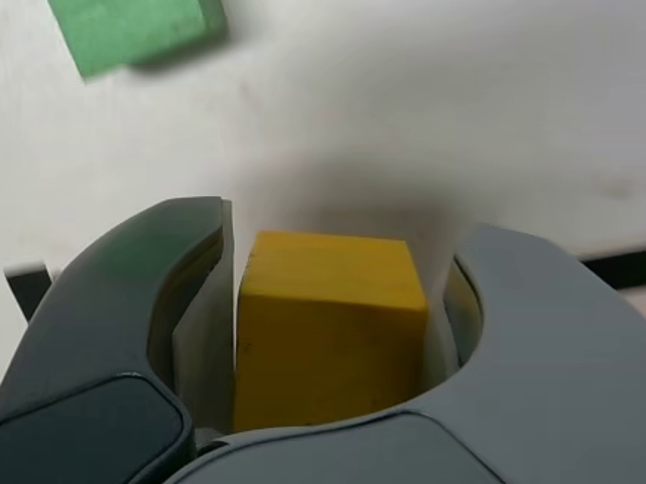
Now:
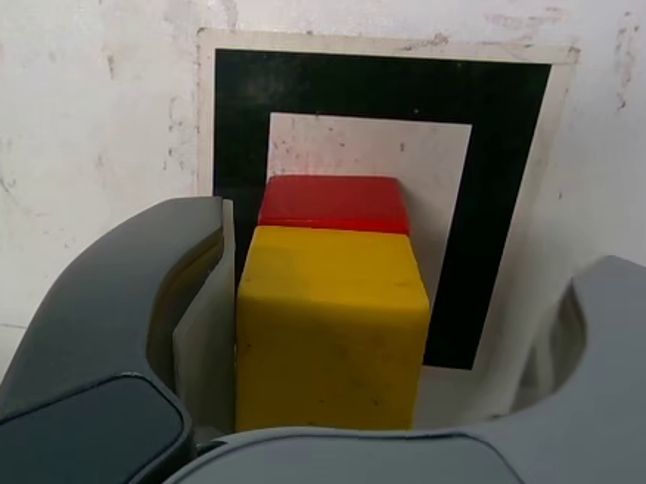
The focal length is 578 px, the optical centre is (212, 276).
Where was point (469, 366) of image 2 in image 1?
out of view
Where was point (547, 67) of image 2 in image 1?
out of view
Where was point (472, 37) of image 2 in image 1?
out of view
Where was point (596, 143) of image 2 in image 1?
out of view
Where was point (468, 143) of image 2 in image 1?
out of view
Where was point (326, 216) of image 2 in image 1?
moved
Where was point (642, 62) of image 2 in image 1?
out of view
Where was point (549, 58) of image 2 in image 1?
out of view
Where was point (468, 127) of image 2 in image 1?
out of view
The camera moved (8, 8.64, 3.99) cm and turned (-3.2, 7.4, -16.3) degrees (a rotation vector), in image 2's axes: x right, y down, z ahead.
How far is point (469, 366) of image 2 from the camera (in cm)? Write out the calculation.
In image 1: out of view, so can't triangulate
Depth by eye ≈ 20.7 cm
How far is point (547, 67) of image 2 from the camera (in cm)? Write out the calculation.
In image 1: out of view, so can't triangulate
Depth by eye ≈ 16.1 cm
